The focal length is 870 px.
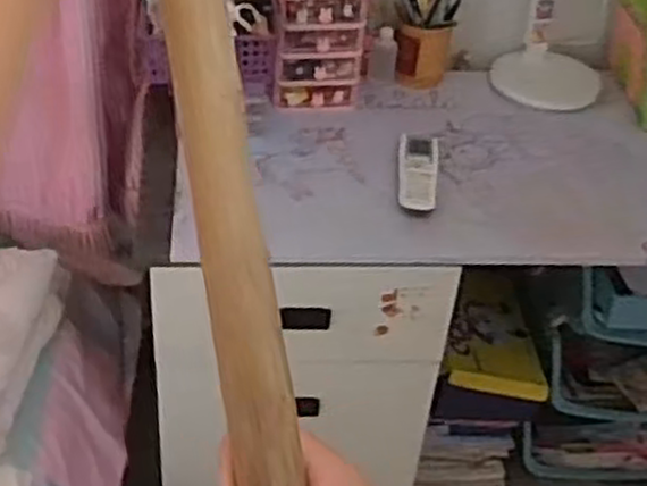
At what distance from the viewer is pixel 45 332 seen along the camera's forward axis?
1402mm

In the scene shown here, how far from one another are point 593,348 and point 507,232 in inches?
22.85

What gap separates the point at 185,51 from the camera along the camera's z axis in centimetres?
35.7

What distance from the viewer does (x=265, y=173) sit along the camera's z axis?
1275 mm

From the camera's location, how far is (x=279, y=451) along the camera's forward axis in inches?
15.18

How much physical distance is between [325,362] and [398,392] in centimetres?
11.8

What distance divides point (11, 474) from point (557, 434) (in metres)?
1.03

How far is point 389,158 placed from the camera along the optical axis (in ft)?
4.14

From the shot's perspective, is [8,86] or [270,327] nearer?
[8,86]

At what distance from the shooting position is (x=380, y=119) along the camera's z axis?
1350 mm

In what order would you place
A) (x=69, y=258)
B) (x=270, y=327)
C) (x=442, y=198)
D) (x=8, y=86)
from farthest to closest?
(x=69, y=258)
(x=442, y=198)
(x=270, y=327)
(x=8, y=86)

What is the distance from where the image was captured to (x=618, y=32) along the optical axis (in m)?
1.50

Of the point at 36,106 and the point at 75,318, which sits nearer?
the point at 36,106

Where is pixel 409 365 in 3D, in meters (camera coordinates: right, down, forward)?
(0.116, 0.168, 1.265)

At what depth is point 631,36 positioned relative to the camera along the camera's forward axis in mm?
1488

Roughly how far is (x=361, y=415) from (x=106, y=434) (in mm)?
436

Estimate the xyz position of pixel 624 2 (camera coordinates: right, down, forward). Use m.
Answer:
(0.490, -0.396, 1.473)

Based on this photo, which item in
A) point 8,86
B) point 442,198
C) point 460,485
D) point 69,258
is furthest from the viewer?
point 460,485

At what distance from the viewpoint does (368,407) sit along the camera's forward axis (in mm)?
1307

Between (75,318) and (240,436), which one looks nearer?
(240,436)

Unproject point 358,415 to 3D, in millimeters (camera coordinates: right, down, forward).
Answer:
(47, 247, 1312)

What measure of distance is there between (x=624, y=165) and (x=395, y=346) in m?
0.42

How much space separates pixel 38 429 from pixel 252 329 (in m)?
1.07
